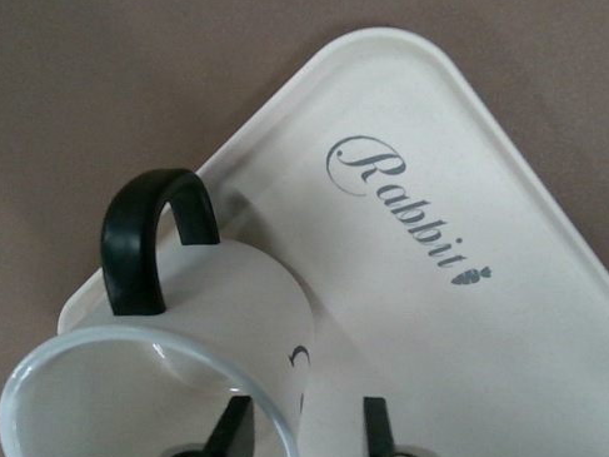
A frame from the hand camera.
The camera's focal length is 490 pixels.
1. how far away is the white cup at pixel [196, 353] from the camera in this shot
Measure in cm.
13.3 cm
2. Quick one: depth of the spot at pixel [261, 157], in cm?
20.0 cm
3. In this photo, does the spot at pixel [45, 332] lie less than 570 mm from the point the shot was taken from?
yep
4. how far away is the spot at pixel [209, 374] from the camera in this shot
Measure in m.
0.226 m
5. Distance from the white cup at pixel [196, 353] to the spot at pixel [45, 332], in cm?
15.2 cm
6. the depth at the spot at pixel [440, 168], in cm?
19.2 cm
